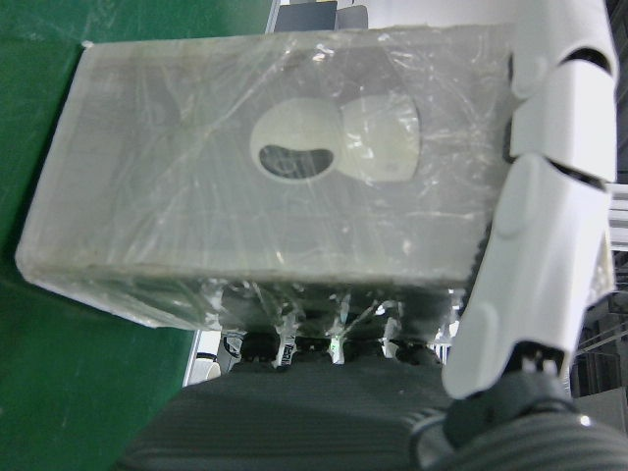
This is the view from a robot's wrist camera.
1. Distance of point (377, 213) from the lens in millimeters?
The range from the camera to point (377, 213) is 113 mm.
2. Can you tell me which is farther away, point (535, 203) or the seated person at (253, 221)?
I don't see a seated person.
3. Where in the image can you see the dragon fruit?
I can't see the dragon fruit here.
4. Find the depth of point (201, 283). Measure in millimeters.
The depth of point (201, 283) is 116 mm.
